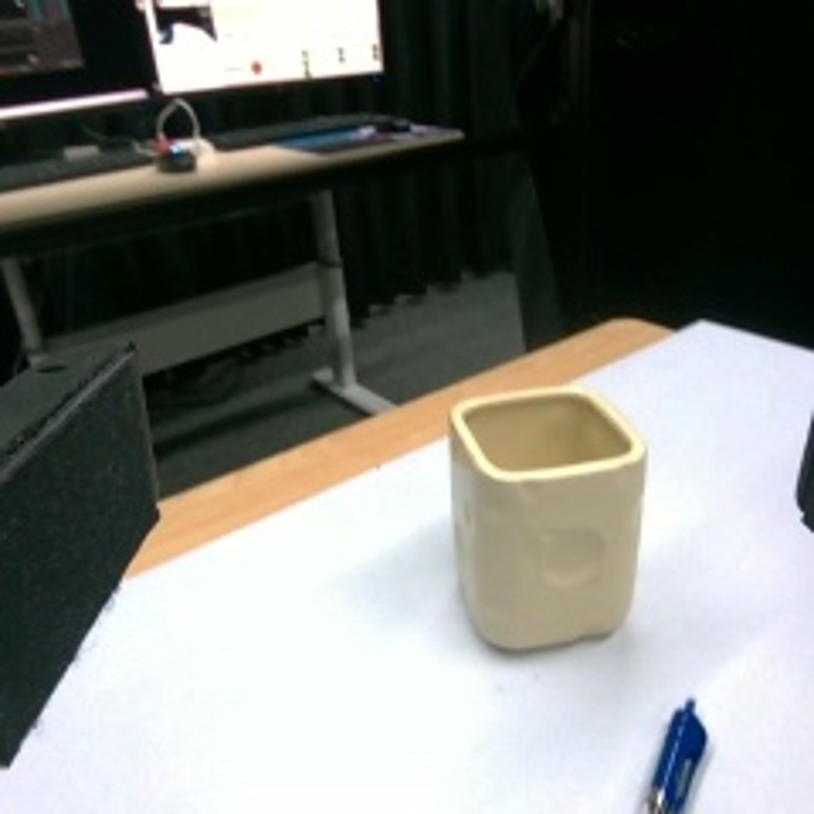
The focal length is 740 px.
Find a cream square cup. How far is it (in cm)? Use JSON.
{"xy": [547, 449], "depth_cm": 39.8}
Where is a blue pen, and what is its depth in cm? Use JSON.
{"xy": [686, 737], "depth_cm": 31.2}
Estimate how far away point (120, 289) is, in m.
1.979
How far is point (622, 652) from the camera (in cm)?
36.7
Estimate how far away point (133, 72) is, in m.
1.492
